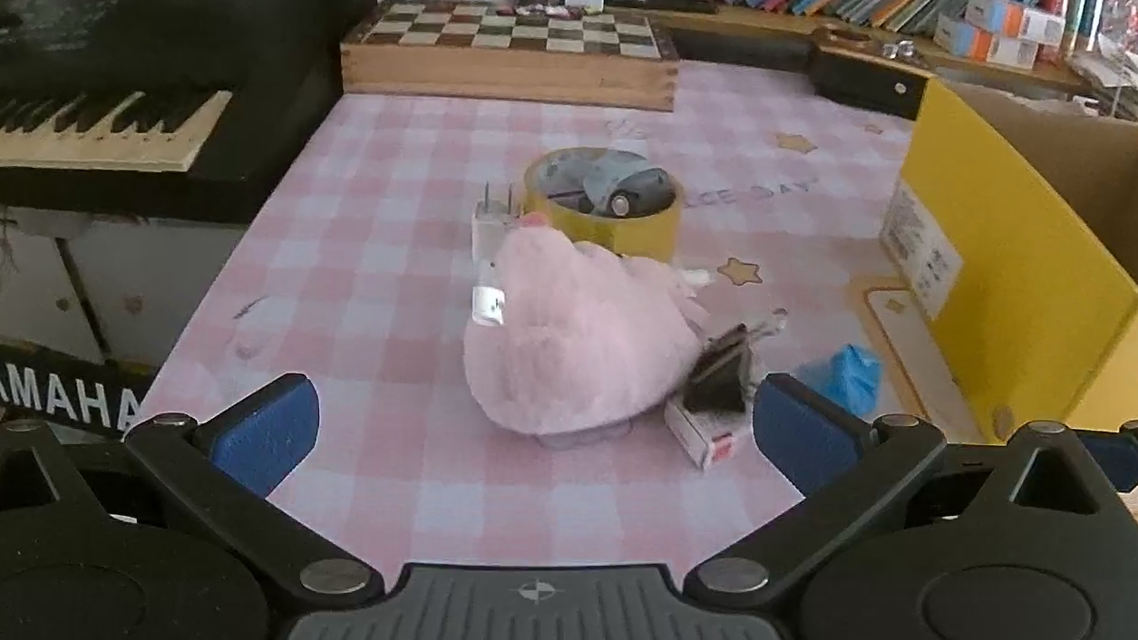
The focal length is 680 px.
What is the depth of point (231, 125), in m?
0.470
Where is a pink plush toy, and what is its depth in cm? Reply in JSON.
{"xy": [580, 342], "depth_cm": 24.0}
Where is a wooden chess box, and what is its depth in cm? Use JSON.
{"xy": [509, 61], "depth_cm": 54.6}
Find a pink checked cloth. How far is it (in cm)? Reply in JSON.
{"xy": [393, 195], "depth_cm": 43.2}
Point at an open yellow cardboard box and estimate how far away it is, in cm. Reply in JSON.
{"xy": [1074, 250], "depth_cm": 21.6}
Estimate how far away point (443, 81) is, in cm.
55.6
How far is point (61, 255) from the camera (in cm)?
92.2
